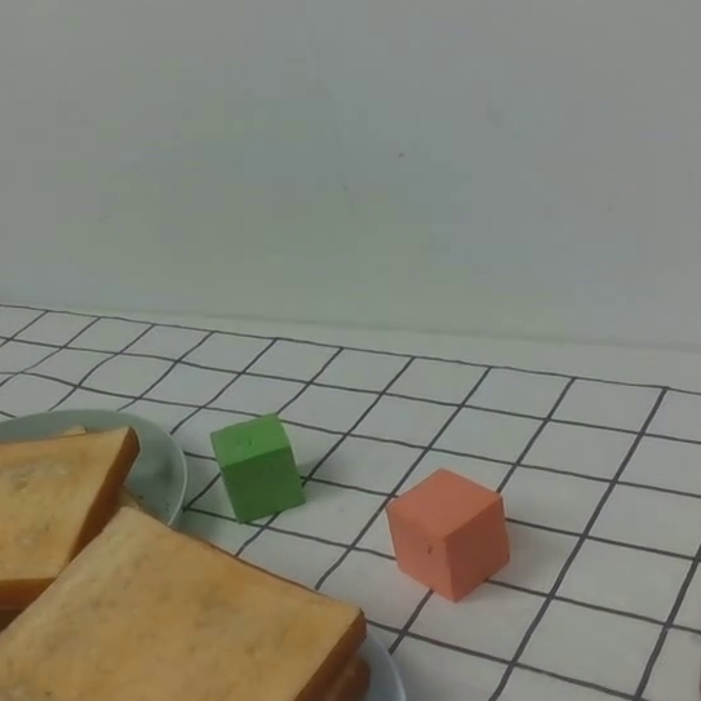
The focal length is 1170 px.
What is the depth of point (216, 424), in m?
0.643
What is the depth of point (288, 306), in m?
0.727
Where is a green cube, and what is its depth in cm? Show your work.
Location: (251, 443)
Endpoints: (242, 422), (272, 512)
Apparent size = sqrt((272 - 242)^2 + (512 - 422)^2) = 95 px
Actual size: about 4.6 cm
Distance from the camera = focal length * actual size / apparent size = 1170 * 4.6 / 95 = 56.7 cm
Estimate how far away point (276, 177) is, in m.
0.679
